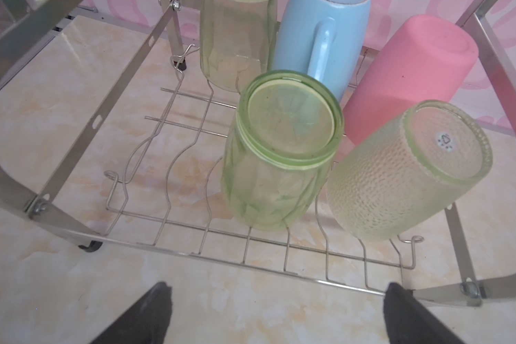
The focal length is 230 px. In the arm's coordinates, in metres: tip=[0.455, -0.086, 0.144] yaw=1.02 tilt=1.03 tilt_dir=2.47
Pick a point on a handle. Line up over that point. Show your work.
Handle: pixel (326, 32)
Where the gripper would land: (243, 308)
Gap right in the picture ≈ 0.037 m
Gap up in the picture ≈ 0.159 m
Picture right, in the arm's axes = (cos(yaw), sin(yaw)) = (cos(1.02), sin(1.02)) = (0.523, 0.852)
Picture up, in the arm's axes = (-sin(yaw), cos(yaw)) = (-0.852, 0.523)
Move = gap right × picture right + gap up × picture up = 0.037 × (0.523, 0.852) + 0.159 × (-0.852, 0.523) = (-0.116, 0.115) m
Target = tip + move = (0.455, -0.086) + (-0.116, 0.115) = (0.339, 0.029) m
Length of the move = √((-0.116)² + 0.115²) = 0.163 m
Lined up before the move (within 0.02 m)? 0.163 ≥ 0.02, so no
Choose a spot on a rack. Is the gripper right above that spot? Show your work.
Rack: pixel (27, 12)
Where the gripper would land: (243, 308)
Gap right in the picture ≈ -0.129 m
Gap up in the picture ≈ 0.116 m
Picture right, in the arm's axes = (cos(yaw), sin(yaw)) = (cos(1.02), sin(1.02)) = (0.523, 0.852)
Picture up, in the arm's axes = (-sin(yaw), cos(yaw)) = (-0.852, 0.523)
Move = gap right × picture right + gap up × picture up = -0.129 × (0.523, 0.852) + 0.116 × (-0.852, 0.523) = (-0.166, -0.049) m
Target = tip + move = (0.455, -0.086) + (-0.166, -0.049) = (0.289, -0.135) m
Length of the move = √((-0.166)² + (-0.049)²) = 0.173 m
Lined up (within 0.02 m)? 0.173 ≥ 0.02, so no
